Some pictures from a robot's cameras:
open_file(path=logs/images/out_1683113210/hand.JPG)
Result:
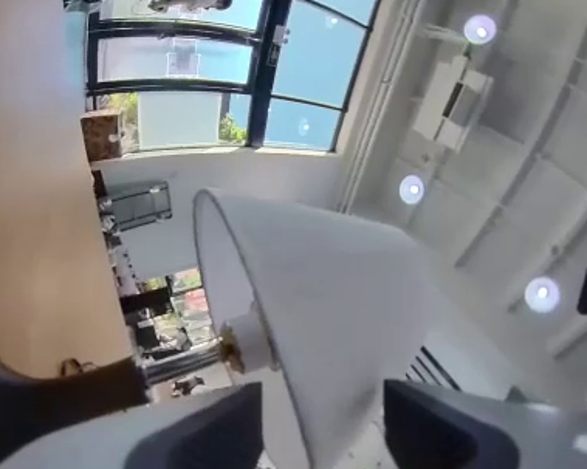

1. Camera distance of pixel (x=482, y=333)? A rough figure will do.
303 cm
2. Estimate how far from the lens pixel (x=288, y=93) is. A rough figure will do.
375 cm
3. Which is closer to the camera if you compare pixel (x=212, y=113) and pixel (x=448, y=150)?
pixel (x=212, y=113)
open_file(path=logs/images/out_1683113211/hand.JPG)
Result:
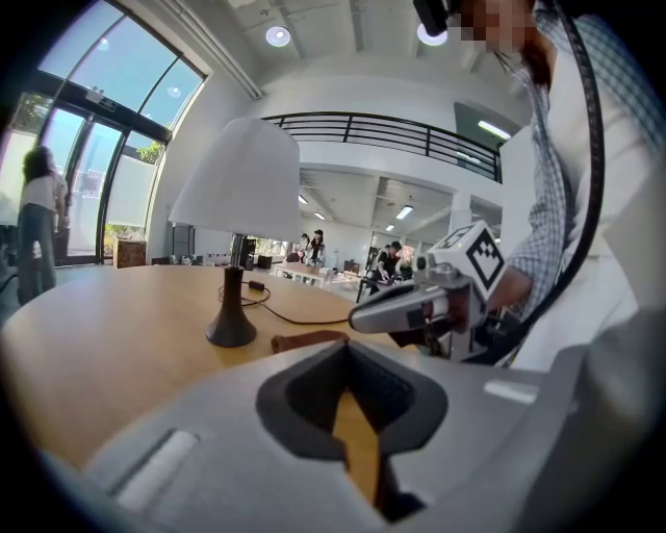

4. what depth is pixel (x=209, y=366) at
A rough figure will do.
16 cm
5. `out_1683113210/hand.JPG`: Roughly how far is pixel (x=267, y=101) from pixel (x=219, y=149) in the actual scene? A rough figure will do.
109 cm
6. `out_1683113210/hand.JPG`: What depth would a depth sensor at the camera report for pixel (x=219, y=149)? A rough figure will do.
363 cm
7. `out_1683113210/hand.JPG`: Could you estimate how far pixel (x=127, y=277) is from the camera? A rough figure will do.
363 cm
